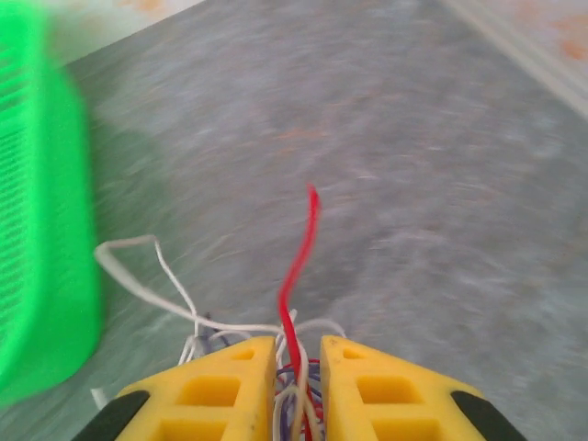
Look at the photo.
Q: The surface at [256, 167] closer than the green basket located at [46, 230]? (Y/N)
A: N
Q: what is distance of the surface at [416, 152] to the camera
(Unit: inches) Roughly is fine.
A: 11 in
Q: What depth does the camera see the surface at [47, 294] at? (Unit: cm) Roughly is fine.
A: 18 cm
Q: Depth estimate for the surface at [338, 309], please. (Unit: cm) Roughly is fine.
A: 24 cm
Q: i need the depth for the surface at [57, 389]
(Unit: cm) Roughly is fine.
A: 25 cm
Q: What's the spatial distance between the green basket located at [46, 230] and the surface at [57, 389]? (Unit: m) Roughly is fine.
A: 0.13 m
